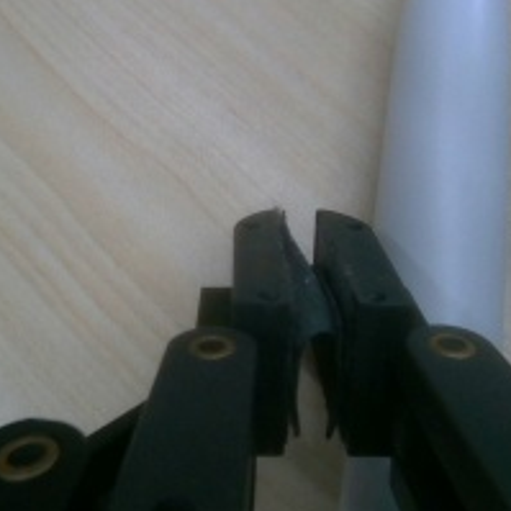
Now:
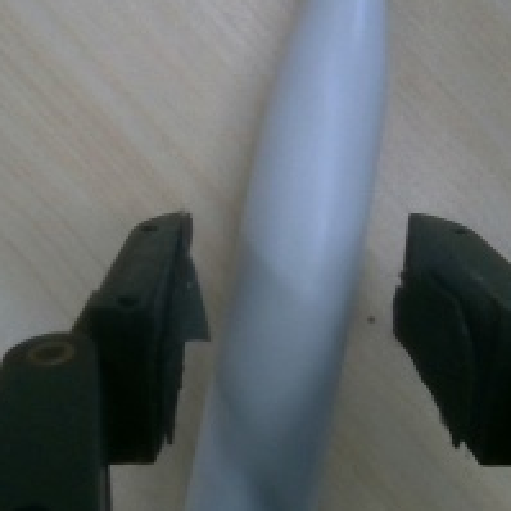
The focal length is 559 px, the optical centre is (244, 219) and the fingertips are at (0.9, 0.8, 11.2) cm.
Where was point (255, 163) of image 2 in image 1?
[391, 90]
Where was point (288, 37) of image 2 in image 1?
out of view
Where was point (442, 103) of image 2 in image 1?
out of view
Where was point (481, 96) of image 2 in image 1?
out of view
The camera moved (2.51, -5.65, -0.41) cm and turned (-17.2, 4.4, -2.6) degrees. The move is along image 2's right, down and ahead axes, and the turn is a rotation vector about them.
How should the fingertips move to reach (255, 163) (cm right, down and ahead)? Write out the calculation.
Match in image 1: (391, 90)
Lens distortion: small
Corrected for the turn = (391, 90) rotated by (17.2, -4.4, 2.6) degrees = (371, -95)
Shift in y = -95 − 163 = -258 px
Pixels from centre = -95 − 219 = -314 px
Depth = (focal length × move down − pixels from centre × move ahead) / shift = (559 × (-5.65) − (-314) × (-0.41)) / (-258) = (-3158.35 − 128.74) / (-258) = -3287.09 / (-258) = 12.7 cm
Right of the camera = (x − centre x) × depth / focal length = (255 − 244) × 12.7 / 559 = 0.2 cm
Down from the camera = (y − centre y) × depth / focal length = (163 − 219) × 12.7 / 559 = -1.3 cm
From the fingertips = (right, down, depth) − fingertips = (0.2, -1.3, 12.7) − (0.9, 0.8, 11.2) = (-0.7, -2.1, 1.5) cm
Would the fingertips close on that exact spot? no
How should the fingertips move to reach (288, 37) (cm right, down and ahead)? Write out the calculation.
Match in image 1: out of view, so can't triangulate
Depth ≈ 12.8 cm
Right of the camera = (x − centre x) × depth / focal length = (288 − 244) × 12.8 / 559 = 1.0 cm
Down from the camera = (y − centre y) × depth / focal length = (37 − 219) × 12.8 / 559 = -4.2 cm
From the fingertips = (right, down, depth) − fingertips = (1.0, -4.2, 12.8) − (0.9, 0.8, 11.2) = (0.1, -5.0, 1.6) cm
Would the fingertips close on that exact spot? no
